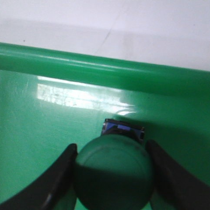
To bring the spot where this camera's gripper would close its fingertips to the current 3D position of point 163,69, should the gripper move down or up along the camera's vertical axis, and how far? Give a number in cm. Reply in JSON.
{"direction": "up", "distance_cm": 5.4}

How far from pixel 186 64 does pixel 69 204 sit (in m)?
0.132

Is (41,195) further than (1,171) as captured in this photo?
No

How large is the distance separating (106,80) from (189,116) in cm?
7.2

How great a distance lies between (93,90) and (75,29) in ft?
0.177

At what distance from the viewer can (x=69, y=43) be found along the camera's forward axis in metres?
0.185

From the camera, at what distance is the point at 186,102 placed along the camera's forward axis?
0.558ft

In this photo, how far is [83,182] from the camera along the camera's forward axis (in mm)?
100

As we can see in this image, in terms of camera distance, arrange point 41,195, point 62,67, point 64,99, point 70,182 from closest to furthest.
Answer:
point 41,195, point 70,182, point 62,67, point 64,99

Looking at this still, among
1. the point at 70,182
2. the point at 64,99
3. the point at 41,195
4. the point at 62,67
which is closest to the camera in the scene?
the point at 41,195

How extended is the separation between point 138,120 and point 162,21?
0.081 metres

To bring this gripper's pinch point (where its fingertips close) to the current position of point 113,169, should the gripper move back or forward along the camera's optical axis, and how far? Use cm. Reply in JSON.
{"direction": "back", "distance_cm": 1.8}

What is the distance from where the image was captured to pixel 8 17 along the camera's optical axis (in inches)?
7.64

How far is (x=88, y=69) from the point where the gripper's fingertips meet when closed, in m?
0.072

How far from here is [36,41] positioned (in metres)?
0.190

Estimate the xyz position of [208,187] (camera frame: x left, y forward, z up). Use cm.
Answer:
(-3.4, 7.1, -2.7)

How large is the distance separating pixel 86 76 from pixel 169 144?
0.286 feet

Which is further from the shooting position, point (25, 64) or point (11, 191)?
point (11, 191)

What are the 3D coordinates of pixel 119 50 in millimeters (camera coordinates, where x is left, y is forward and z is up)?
(-12, 177, 45)

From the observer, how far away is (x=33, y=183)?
7.9cm

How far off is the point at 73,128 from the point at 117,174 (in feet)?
0.319

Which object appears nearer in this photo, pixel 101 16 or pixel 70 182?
pixel 70 182

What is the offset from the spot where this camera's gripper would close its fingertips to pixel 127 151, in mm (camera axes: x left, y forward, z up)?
(-5, -18, 8)

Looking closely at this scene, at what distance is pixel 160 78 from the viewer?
0.491 ft

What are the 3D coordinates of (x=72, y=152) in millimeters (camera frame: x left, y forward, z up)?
(15, 102, -22)

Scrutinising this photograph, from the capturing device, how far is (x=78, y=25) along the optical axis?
18.3 cm

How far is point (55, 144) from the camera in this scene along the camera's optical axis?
0.194 meters
